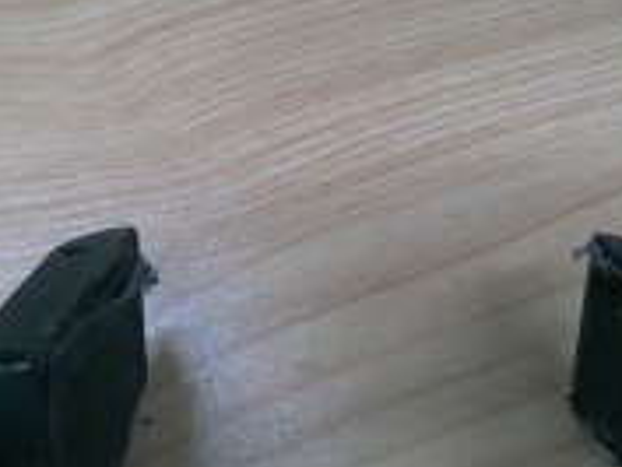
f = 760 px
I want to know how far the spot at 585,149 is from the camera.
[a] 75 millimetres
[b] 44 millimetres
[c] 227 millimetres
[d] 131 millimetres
d

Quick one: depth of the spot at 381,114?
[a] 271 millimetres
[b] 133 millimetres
b

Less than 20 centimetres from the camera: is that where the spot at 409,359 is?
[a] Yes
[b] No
a

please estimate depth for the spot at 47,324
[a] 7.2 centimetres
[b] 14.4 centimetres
a

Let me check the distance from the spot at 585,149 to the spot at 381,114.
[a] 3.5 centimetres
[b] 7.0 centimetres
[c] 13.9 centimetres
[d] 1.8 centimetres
a

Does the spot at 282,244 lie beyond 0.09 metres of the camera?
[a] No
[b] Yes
b

